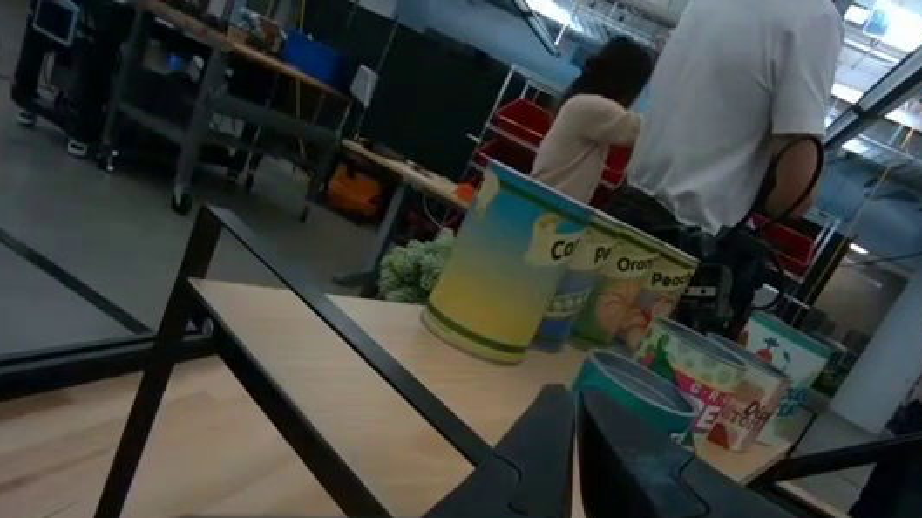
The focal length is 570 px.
The width across the can at (525, 224) works out to sixty-one millimetres.
The can at (525, 224) has a depth from the camera of two hundred ninety-five millimetres.
The maximum extent of the can at (525, 224) is roughly ninety-nine millimetres.
